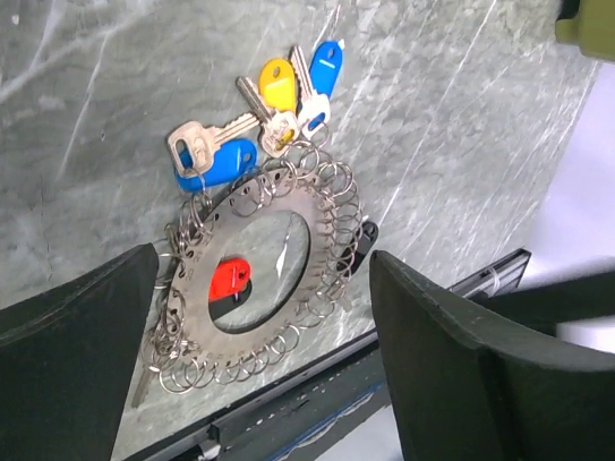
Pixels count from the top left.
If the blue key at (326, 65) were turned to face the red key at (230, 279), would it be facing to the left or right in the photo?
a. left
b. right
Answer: a
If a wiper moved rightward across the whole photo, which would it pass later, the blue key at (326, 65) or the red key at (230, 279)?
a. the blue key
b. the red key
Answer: a
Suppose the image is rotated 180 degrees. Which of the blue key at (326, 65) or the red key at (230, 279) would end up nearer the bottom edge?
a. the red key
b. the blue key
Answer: b
